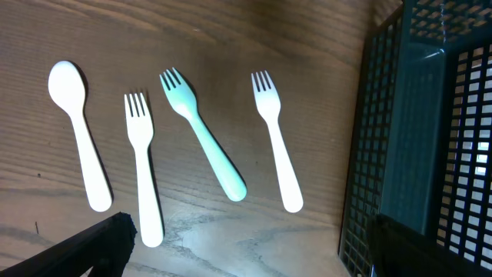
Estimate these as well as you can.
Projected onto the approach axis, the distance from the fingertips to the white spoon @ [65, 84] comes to 0.181 m.
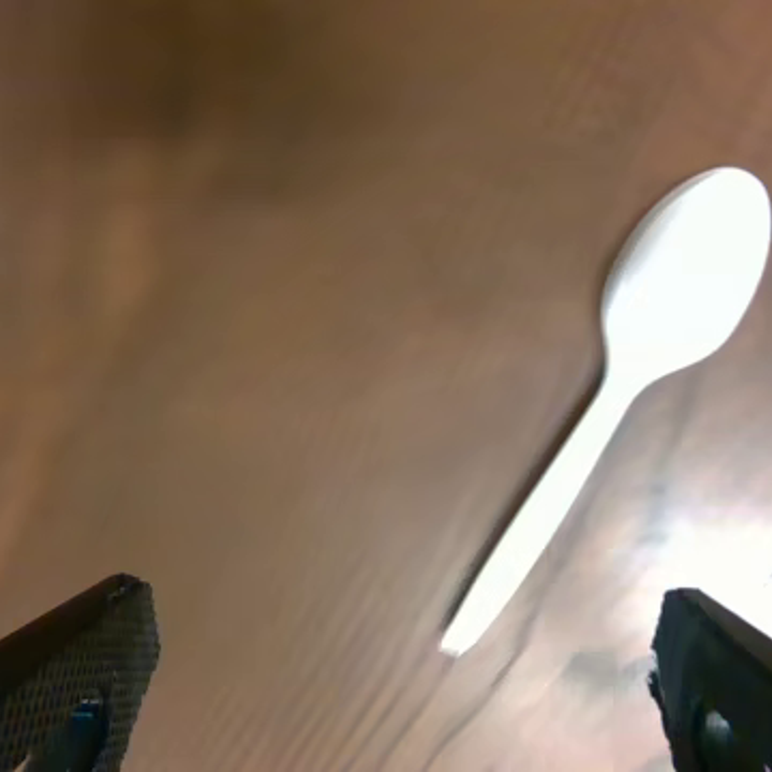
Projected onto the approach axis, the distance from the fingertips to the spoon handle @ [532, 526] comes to 0.104 m.
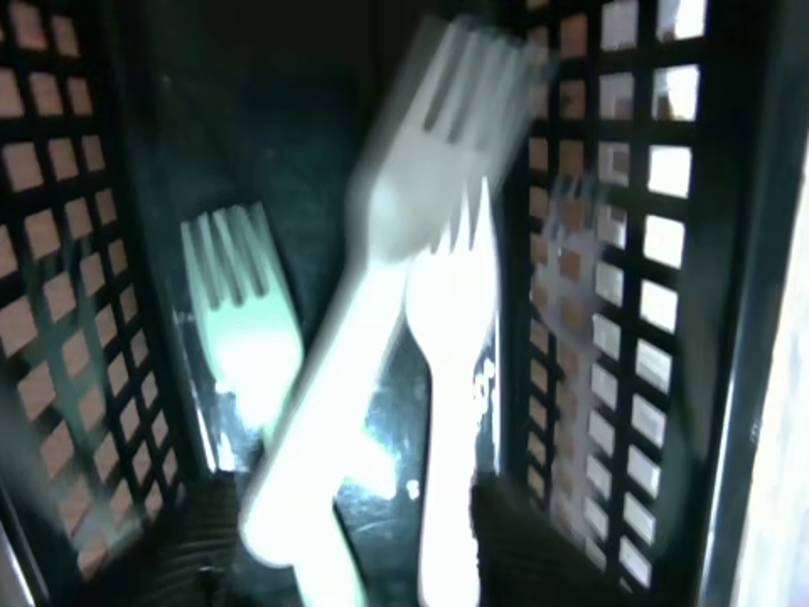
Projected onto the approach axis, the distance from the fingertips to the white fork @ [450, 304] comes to 0.068 m.
